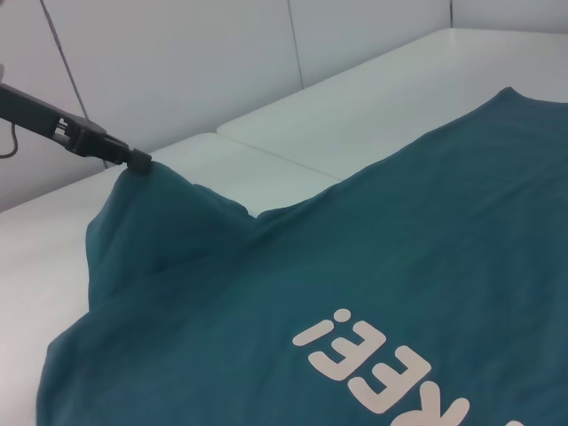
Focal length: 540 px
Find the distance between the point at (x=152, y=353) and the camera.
~43.5 centimeters.
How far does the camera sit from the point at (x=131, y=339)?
~45.4 centimeters.
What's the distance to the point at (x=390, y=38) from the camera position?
~113.0 centimeters.
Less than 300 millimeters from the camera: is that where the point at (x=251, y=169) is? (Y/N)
N.
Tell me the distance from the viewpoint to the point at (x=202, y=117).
~93.3 centimeters.
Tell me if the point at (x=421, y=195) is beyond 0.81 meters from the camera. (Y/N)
N.
